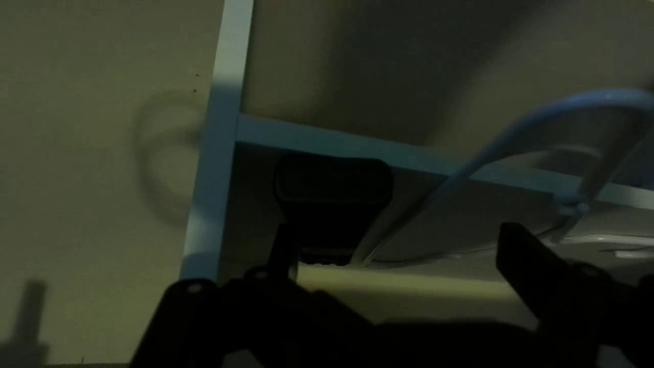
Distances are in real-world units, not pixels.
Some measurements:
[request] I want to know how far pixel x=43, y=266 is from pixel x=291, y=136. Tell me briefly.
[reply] Estimated: 45.3 centimeters.
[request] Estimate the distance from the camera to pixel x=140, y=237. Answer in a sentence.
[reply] I'd estimate 49.5 centimeters.
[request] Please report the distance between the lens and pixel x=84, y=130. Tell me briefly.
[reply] Looks like 51.1 centimeters.
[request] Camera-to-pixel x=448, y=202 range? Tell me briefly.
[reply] About 22.0 centimeters.
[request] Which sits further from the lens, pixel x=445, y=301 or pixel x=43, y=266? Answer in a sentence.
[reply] That would be pixel x=445, y=301.
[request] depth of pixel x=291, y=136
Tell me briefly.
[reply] Approximately 16.4 centimeters.
